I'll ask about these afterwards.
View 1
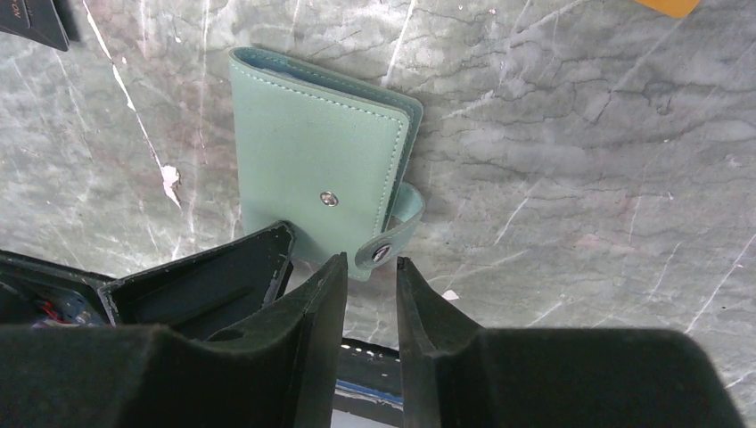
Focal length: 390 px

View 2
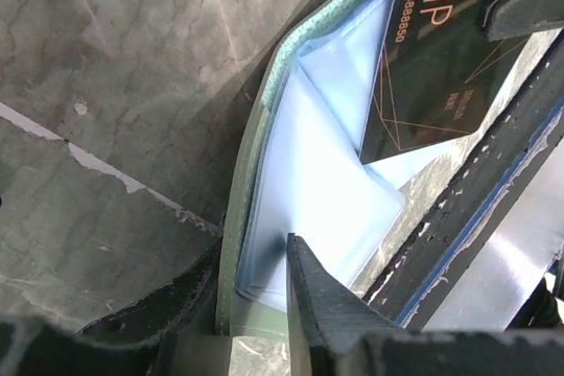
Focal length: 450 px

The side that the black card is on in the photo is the right.
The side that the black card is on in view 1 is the left.
